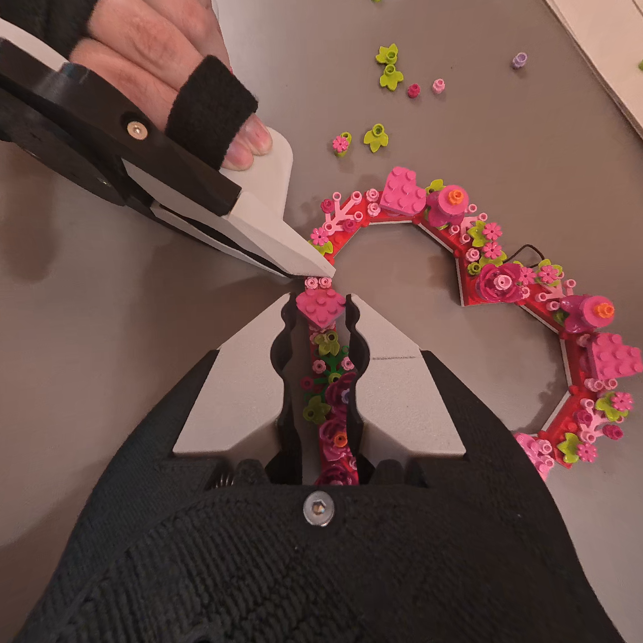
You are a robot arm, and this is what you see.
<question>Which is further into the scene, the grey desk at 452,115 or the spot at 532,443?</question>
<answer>Looks like the grey desk at 452,115.</answer>
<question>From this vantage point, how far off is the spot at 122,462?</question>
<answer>About 6 cm from the camera.</answer>
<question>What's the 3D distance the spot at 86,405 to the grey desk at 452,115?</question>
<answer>About 30 cm, straight-line.</answer>
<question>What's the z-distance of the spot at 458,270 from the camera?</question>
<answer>I'd say 16 cm.</answer>
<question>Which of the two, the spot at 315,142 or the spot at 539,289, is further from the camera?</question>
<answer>I think the spot at 315,142.</answer>
